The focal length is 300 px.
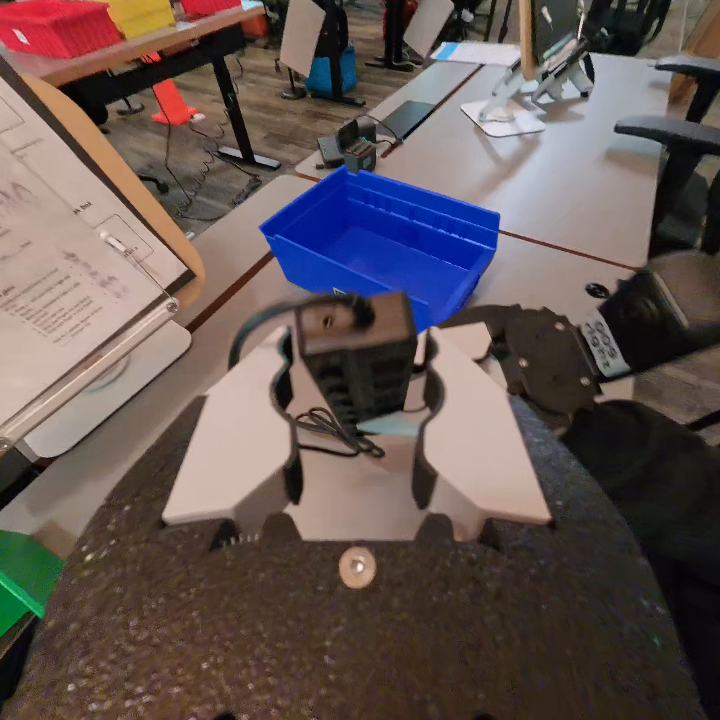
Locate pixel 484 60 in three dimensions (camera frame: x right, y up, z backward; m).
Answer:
(0.462, 1.112, -1.123)

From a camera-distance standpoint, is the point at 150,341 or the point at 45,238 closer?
the point at 45,238

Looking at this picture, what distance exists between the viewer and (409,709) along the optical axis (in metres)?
0.037

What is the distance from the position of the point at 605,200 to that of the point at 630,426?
59.6 centimetres

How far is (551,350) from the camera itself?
0.203 m

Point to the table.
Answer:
(545, 187)

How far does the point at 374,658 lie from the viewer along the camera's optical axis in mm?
41

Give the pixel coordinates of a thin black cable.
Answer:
[335,432]

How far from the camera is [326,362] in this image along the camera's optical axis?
118mm

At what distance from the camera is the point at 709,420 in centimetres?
83.7

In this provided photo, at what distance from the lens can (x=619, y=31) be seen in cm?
193.4

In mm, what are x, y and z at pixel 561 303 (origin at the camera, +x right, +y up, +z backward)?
(315, 87, -471)

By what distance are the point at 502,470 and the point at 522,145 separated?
972mm

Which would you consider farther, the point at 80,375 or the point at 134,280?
the point at 134,280

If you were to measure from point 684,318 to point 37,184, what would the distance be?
48.1 cm

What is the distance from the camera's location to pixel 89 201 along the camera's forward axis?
12.00 inches

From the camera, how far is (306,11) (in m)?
2.404

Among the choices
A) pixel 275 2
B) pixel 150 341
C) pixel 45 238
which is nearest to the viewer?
pixel 45 238

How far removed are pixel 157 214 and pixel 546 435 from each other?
43.4 centimetres
